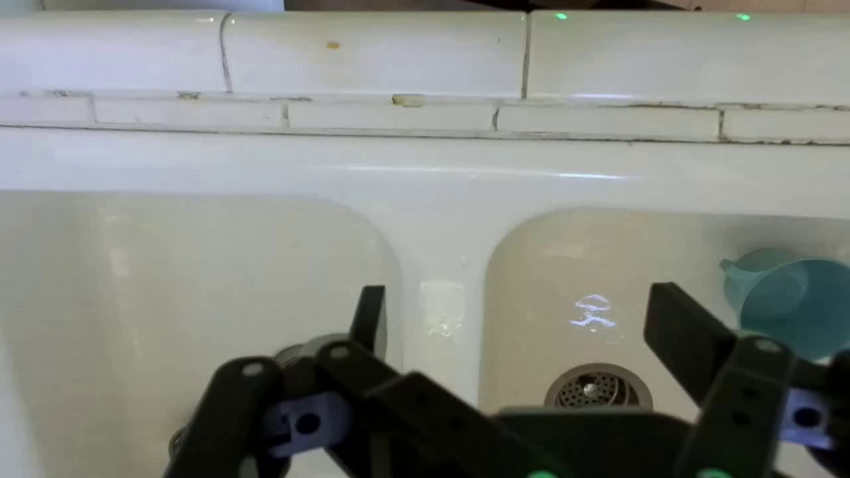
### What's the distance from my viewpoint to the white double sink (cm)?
Roughly 51.6 cm from the viewpoint.

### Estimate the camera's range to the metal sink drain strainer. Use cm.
Approximately 55.9 cm.

